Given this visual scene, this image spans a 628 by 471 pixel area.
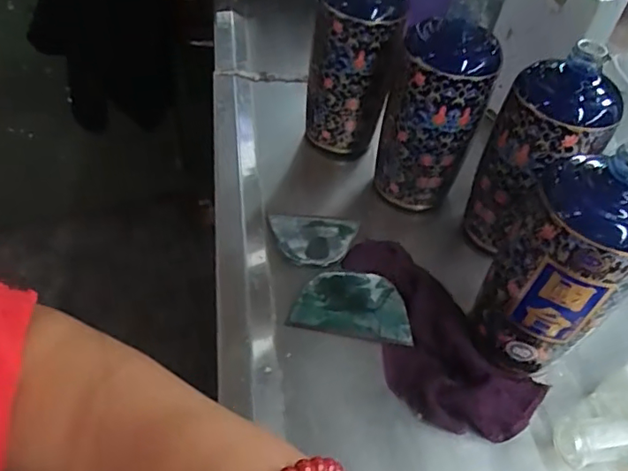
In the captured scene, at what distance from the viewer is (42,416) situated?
0.846 ft

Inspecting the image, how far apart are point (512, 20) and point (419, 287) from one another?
0.326 m

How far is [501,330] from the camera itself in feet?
1.320

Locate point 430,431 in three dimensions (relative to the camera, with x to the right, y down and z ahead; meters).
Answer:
(0.082, 0.138, 0.391)

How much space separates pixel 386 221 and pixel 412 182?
55 millimetres

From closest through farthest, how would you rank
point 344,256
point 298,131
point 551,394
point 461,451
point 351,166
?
point 461,451, point 551,394, point 344,256, point 351,166, point 298,131

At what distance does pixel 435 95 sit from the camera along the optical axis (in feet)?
1.455

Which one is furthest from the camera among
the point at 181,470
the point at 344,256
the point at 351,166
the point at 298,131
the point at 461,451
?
the point at 298,131

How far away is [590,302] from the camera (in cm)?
34.8

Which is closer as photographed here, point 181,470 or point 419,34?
point 181,470

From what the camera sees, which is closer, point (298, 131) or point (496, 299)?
point (496, 299)

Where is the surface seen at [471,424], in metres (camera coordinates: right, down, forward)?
(0.110, 0.133, 0.390)

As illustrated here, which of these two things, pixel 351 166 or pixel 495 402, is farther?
pixel 351 166

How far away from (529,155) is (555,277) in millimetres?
117

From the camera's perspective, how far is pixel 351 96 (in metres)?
0.525

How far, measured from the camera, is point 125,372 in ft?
0.881

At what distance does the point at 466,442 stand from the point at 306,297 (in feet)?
0.520

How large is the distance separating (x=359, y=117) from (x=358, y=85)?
0.119ft

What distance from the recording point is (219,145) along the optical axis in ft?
2.167

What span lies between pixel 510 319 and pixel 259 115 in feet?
1.297

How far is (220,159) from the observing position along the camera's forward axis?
0.670m

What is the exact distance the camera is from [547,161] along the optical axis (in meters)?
0.417

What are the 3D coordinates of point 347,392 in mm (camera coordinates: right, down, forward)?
(25, 115, 408)
